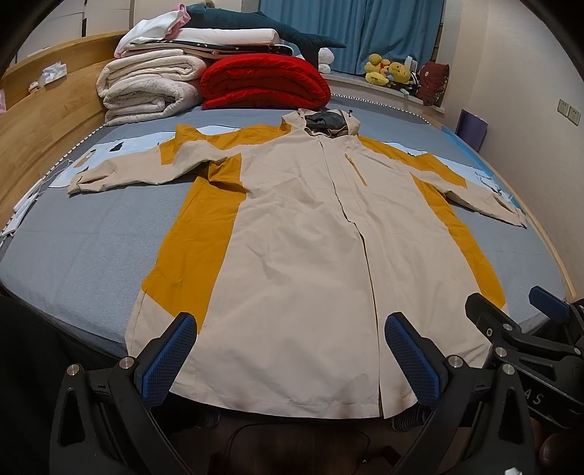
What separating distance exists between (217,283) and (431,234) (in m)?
0.389

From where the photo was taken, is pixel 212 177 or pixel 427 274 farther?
pixel 212 177

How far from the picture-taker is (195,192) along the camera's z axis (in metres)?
0.395

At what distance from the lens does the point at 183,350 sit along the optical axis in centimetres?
8.8

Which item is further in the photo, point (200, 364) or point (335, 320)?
point (335, 320)

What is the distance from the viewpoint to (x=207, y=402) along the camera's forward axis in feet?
0.609

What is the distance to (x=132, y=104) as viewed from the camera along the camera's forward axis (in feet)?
2.345

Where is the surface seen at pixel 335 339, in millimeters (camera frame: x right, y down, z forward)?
(52, 105, 240)

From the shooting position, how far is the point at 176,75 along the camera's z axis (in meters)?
0.683

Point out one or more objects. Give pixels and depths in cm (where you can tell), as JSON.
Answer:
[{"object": "wooden headboard", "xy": [44, 121]}, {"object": "red quilt", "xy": [263, 82], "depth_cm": 75.4}]

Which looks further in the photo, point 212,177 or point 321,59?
point 321,59

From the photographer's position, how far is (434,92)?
1041 millimetres

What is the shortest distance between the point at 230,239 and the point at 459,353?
0.384 m

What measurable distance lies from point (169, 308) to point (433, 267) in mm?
396

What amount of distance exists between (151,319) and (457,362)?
0.937ft

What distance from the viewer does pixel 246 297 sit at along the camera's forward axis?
0.267 metres

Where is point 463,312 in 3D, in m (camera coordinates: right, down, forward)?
(0.274, 0.102, 0.269)

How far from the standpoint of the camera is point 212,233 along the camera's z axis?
330 millimetres
